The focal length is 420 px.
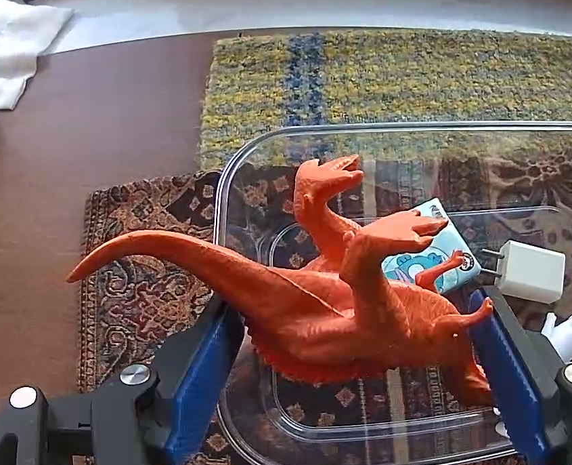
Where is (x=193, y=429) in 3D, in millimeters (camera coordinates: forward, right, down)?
(79, -20, 41)

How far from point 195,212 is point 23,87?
0.263 m

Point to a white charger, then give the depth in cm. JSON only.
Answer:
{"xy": [531, 272], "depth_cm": 21.8}

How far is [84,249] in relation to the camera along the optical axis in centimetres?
28.9

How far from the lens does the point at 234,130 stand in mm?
311

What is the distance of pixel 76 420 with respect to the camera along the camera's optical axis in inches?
2.81

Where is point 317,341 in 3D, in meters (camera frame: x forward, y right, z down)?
(0.108, 0.008, 0.029)

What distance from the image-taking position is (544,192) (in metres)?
0.250

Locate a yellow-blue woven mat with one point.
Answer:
(429, 72)

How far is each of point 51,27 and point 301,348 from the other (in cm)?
46.0

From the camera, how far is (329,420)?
23.0 centimetres

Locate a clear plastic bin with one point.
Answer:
[429,133]

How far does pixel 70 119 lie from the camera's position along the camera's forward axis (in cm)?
34.0

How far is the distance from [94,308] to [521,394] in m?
0.271

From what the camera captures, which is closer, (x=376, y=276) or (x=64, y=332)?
(x=376, y=276)

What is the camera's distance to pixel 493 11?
0.364 m

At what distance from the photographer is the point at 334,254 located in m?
0.122

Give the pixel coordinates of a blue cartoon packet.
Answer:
(443,255)

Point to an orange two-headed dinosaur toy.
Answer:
(355, 303)

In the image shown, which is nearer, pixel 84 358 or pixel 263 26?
pixel 84 358

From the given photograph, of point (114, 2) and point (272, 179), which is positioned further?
point (114, 2)

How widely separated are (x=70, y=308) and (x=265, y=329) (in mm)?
226
